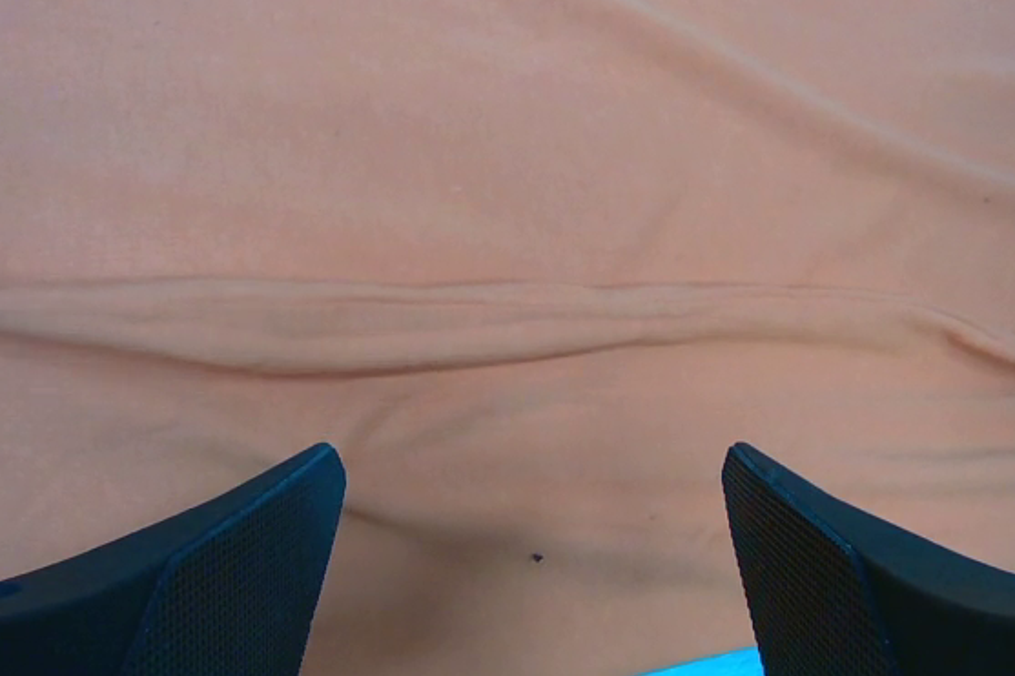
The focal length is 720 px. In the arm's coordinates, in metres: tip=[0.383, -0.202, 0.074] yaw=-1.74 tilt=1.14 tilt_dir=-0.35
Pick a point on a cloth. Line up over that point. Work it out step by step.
Cloth: pixel (531, 215)
Going straight down, the gripper lands at: (465, 481)
Gap right in the picture: about 0.018 m
Gap up in the picture: about 0.082 m
Picture right, in the arm's axes = (cos(yaw), sin(yaw)) = (cos(-1.74), sin(-1.74)) = (-0.168, -0.986)
Picture up, in the arm's axes = (-sin(yaw), cos(yaw)) = (0.986, -0.168)
Move = gap right * picture right + gap up * picture up = 0.018 * (-0.168, -0.986) + 0.082 * (0.986, -0.168) = (0.078, -0.032) m
New position = tip + move = (0.383, -0.202) + (0.078, -0.032) = (0.461, -0.234) m
Distance to move = sqrt(0.078^2 + (-0.032)^2) = 0.084 m
Lined up already (within 0.02 m)? 0.084 >= 0.02, so no
